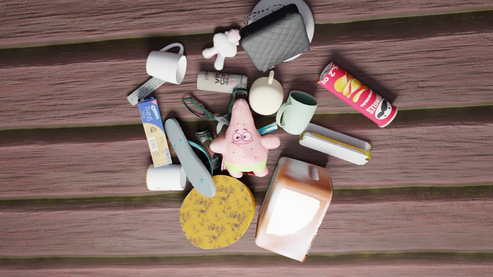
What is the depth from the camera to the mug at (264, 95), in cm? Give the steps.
Edges: (270, 70), (270, 115)
Physical size parallel to the image plane ≈ 12.1 cm
Size in the image = 115 - 70 = 45 px
Focal length ≈ 350 px
Depth = focal length × physical size / size in the image = 350 × 12.1 / 45 = 94.1 cm
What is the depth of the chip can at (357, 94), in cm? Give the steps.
Edges: (322, 70), (392, 120)
Physical size parallel to the image plane ≈ 23.5 cm
Size in the image = √((392 - 322)² + (120 - 70)²) = 86 px
Depth = focal length × physical size / size in the image = 350 × 23.5 / 86 = 95.6 cm
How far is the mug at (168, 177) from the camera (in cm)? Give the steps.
Edges: (146, 177), (186, 177)
Physical size parallel to the image plane ≈ 12.6 cm
Size in the image = 186 - 146 = 40 px
Depth = focal length × physical size / size in the image = 350 × 12.6 / 40 = 110.2 cm
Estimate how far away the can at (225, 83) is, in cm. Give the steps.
Edges: (197, 79), (246, 85)
Physical size parallel to the image plane ≈ 14.1 cm
Size in the image = √((246 - 197)² + (85 - 79)²) = 49 px
Depth = focal length × physical size / size in the image = 350 × 14.1 / 49 = 100.7 cm
